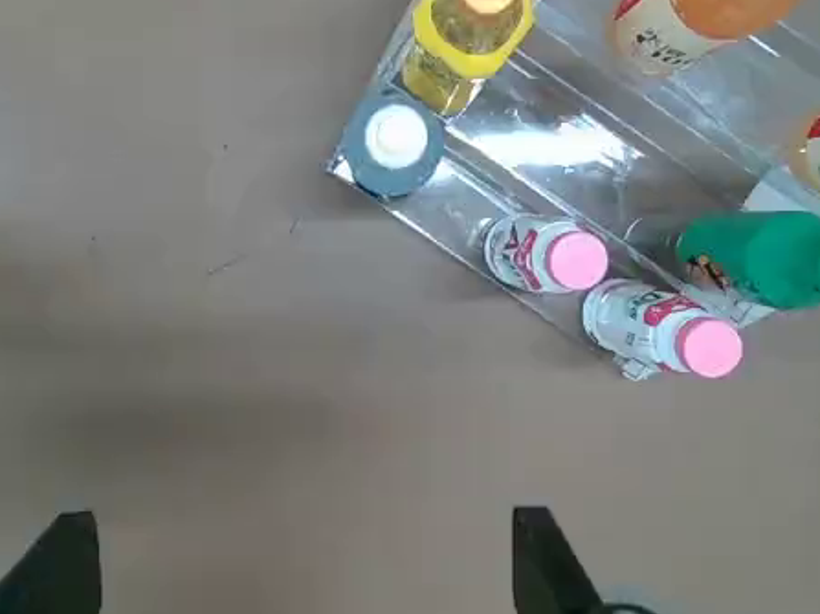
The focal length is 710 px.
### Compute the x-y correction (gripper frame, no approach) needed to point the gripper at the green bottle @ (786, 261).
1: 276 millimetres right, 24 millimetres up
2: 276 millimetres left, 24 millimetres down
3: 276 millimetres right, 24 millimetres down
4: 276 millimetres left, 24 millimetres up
1

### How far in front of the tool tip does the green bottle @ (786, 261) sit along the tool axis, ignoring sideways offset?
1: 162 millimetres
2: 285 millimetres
2

